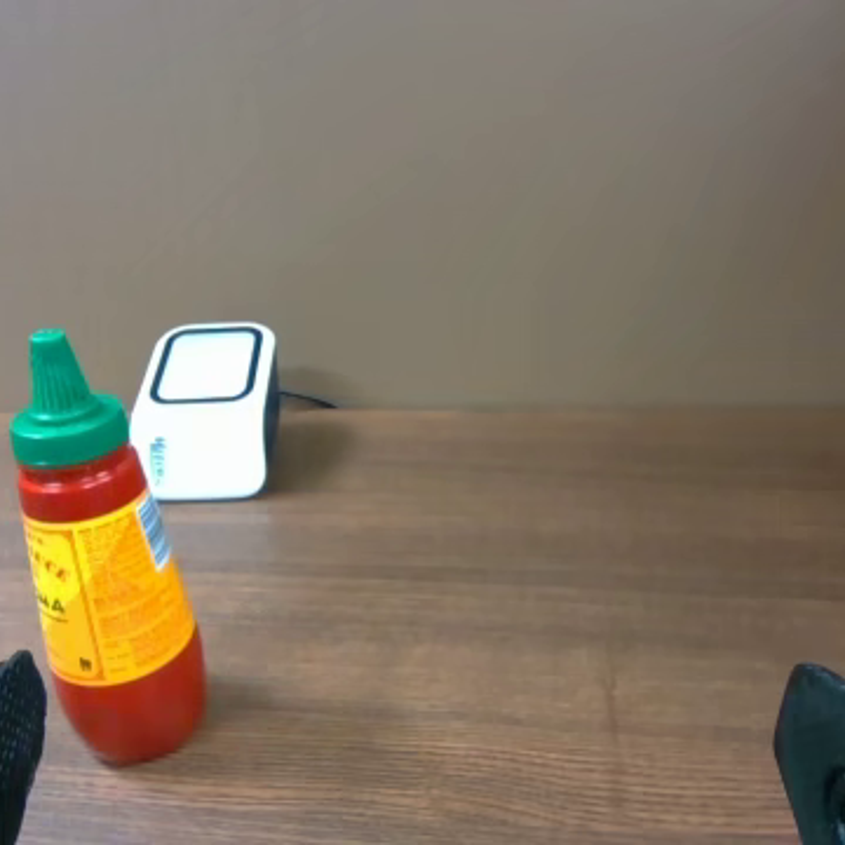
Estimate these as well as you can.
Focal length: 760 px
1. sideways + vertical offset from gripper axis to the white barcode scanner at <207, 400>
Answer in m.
left 0.140m, down 0.130m
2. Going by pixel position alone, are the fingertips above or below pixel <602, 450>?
below
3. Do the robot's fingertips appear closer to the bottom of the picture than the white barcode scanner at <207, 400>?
yes
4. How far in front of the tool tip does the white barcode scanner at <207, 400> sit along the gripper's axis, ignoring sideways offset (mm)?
401mm
